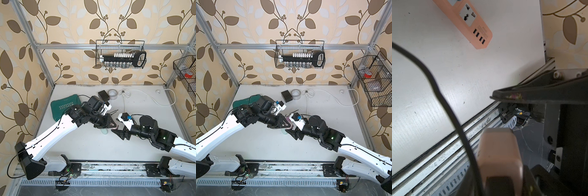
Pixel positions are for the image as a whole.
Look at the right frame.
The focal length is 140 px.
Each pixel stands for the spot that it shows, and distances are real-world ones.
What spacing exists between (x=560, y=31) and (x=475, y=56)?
1.452 ft

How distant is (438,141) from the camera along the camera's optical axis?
0.347 metres

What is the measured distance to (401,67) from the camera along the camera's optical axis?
0.275 m

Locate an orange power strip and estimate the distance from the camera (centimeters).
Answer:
(464, 15), 30.4 centimeters

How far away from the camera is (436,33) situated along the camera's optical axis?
0.996 feet

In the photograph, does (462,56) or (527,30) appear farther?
(527,30)

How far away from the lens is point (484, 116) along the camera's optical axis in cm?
42.7

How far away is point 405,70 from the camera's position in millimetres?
280

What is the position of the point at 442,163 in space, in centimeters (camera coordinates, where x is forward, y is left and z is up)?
(36.8, 11.5, -15.1)

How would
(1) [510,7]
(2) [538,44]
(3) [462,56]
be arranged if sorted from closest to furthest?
(3) [462,56] < (1) [510,7] < (2) [538,44]

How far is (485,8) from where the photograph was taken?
1.209ft

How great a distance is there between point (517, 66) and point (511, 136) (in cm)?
43.0

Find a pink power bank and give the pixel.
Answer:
(499, 154)

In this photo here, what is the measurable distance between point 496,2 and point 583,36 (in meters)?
0.390

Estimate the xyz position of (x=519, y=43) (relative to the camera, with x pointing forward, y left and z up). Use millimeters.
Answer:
(481, -104, 180)

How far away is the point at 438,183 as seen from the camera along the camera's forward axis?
0.362 m

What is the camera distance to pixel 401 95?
0.282 m

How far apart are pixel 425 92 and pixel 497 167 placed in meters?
0.278
